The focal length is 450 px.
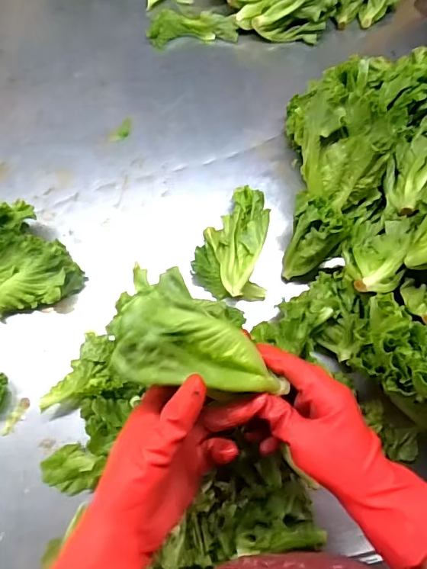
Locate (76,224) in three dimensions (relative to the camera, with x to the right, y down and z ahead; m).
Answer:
(-0.165, -0.072, 0.548)

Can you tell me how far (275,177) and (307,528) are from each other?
39.8cm

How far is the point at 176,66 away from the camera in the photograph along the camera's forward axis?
62.0 cm

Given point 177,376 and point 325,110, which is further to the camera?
point 325,110

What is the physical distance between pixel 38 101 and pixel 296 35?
0.372 metres

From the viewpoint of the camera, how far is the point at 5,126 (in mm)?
591

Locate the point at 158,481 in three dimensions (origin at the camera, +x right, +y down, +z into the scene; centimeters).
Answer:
(-3.7, 13.1, 30.1)

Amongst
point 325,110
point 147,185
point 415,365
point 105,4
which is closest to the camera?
point 415,365

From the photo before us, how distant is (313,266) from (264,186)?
13.5cm

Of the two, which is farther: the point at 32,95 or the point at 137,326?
the point at 32,95

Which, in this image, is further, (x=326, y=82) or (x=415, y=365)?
(x=326, y=82)

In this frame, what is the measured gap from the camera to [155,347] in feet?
1.018

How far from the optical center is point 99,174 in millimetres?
570

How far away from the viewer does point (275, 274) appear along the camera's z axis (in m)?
0.555

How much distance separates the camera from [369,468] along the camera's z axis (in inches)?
12.48

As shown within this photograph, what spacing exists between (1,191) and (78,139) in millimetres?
117

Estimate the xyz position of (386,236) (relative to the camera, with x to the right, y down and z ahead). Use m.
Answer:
(0.190, -0.052, 0.496)

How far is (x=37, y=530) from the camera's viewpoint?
43.5 centimetres

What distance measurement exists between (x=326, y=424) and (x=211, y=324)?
0.108 meters

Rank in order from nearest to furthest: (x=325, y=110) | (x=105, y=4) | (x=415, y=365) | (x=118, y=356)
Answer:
(x=118, y=356) < (x=415, y=365) < (x=325, y=110) < (x=105, y=4)

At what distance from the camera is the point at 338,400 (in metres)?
0.324

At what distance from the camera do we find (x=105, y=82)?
23.95 inches

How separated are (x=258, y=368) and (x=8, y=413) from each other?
0.945 feet
